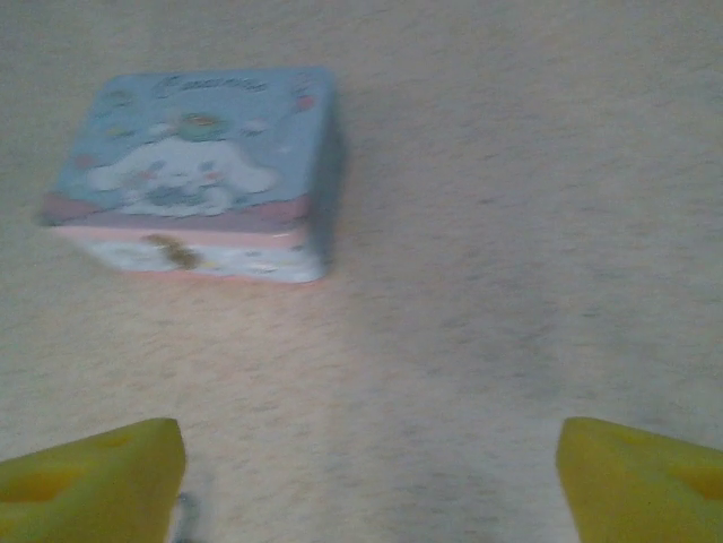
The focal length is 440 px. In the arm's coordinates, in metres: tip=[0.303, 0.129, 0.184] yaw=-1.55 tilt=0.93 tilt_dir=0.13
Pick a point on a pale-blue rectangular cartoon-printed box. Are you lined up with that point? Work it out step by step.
Pale-blue rectangular cartoon-printed box: pixel (201, 172)
Spot straight below the gripper: (413, 476)
Offset right in the image ~ -0.115 m
Offset up in the image ~ 0.164 m
Image right, in the arm's axes = (cos(yaw), sin(yaw)) = (cos(-1.55), sin(-1.55)) = (0.021, -1.000)
Image up, in the arm's axes = (-sin(yaw), cos(yaw)) = (1.000, 0.021)
Move = offset right * image right + offset up * image up = -0.115 * (0.021, -1.000) + 0.164 * (1.000, 0.021) = (0.162, 0.118) m
New position = tip + move = (0.303, 0.129) + (0.162, 0.118) = (0.465, 0.247) m
Length of the move = sqrt(0.162**2 + 0.118**2) = 0.200 m
Lined up (within 0.02 m)? 0.200 >= 0.02, so no
